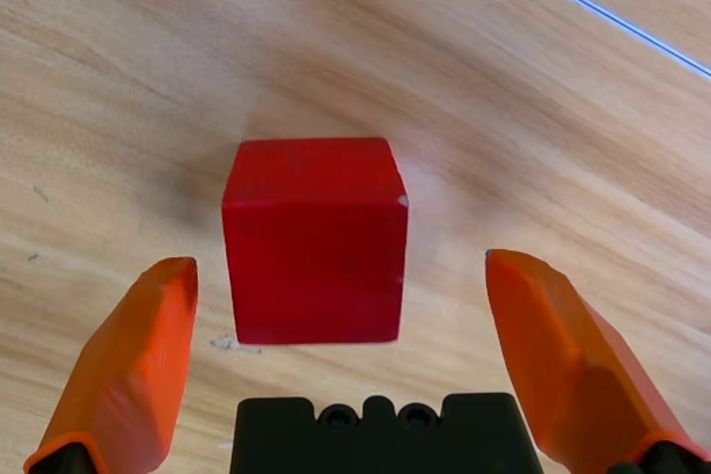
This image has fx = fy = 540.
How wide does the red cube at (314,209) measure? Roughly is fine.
4cm
